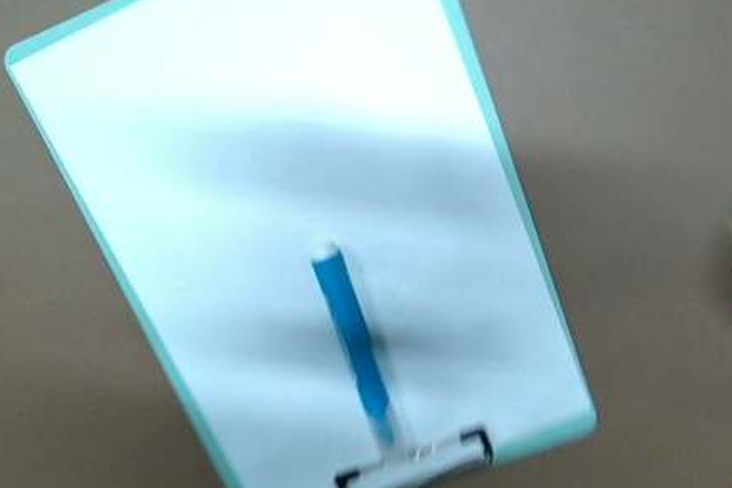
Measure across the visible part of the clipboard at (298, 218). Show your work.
True size ≈ 22.1 cm
Edge pixels: (120, 279), (507, 149)
Size in pixels = √((507 − 120)² + (279 − 149)²) = 408 px
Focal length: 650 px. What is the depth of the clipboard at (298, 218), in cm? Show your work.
Depth = focal length × true size / size in pixels = 650 × 22.1 / 408 = 35.2 cm
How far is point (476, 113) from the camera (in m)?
0.329
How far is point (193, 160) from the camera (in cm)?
33.8
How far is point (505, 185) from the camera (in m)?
0.339
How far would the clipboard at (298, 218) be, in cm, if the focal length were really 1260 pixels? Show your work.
Depth = focal length × true size / size in pixels = 1260 × 22.1 / 408 = 68.2 cm
